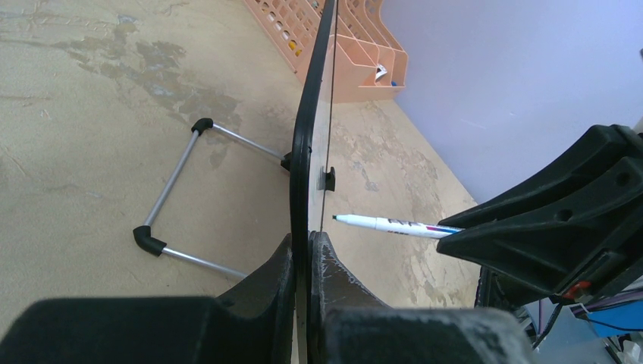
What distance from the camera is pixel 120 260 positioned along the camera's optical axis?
22.1 centimetres

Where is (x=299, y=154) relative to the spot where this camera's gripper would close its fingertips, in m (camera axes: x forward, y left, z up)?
(-0.047, 0.000, 0.035)

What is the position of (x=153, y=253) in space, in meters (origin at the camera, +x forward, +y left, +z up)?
(0.236, 0.126, -0.050)

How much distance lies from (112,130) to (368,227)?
0.23 meters

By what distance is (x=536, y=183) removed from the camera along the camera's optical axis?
0.21 m

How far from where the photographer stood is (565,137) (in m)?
0.68

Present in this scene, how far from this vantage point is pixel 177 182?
0.927 ft

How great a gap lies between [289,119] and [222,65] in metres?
0.11

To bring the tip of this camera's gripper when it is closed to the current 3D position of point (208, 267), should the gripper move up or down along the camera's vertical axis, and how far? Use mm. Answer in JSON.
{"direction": "down", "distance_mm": 41}

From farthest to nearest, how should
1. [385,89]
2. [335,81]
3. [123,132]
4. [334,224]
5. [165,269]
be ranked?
[385,89]
[335,81]
[334,224]
[123,132]
[165,269]

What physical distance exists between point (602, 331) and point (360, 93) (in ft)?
2.56

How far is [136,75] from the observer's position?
1.043 feet

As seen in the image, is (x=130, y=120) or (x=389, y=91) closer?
(x=130, y=120)

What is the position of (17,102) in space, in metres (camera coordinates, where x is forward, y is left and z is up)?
(0.233, 0.223, 0.059)

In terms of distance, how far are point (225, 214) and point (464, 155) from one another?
0.66 metres

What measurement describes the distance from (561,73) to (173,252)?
76.1 cm

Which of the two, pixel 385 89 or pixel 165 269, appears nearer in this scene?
pixel 165 269

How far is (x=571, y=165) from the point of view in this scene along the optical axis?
0.656 feet

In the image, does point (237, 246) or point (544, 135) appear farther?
point (544, 135)

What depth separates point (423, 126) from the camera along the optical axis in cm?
81.6

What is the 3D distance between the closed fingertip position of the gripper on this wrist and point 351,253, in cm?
24.3

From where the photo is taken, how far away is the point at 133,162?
26.6cm

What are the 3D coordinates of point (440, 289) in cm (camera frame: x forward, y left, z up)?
(46.5, -16.4, -14.9)

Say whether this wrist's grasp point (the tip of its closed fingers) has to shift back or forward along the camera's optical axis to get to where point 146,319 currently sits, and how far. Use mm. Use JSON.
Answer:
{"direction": "back", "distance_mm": 116}

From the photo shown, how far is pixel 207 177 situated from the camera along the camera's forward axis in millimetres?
306

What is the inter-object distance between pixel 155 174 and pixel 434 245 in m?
0.42

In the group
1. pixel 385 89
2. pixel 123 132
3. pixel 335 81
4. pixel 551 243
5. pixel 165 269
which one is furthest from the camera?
pixel 385 89
